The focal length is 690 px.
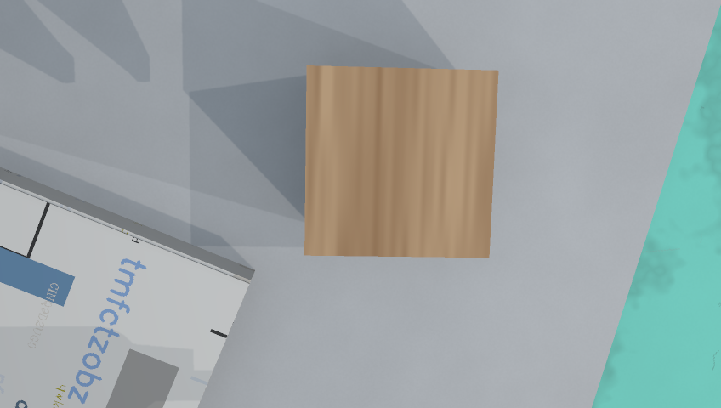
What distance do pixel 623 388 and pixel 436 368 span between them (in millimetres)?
72

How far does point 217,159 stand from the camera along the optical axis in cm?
24.1

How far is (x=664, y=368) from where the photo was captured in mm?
261

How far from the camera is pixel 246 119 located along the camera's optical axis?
240mm

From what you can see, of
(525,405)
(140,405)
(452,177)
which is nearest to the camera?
(452,177)

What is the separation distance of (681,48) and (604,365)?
11.8 centimetres

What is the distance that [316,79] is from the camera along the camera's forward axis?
0.187 metres

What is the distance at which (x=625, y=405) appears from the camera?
26.3cm

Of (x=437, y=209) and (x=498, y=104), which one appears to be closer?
(x=437, y=209)

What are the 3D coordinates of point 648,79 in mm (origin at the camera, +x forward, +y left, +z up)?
(244, -102, 44)

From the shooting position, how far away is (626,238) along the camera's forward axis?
0.827ft

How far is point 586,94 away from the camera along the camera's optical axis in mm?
244

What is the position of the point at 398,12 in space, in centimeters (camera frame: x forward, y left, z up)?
(23.7, -1.3, 6.6)

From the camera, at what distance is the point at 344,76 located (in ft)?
0.615

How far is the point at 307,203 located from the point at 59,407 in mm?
121

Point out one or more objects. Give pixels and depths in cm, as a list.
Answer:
- cube [399,161]: 19.1 cm

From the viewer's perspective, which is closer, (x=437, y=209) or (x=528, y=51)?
(x=437, y=209)

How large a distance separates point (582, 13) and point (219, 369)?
181 millimetres
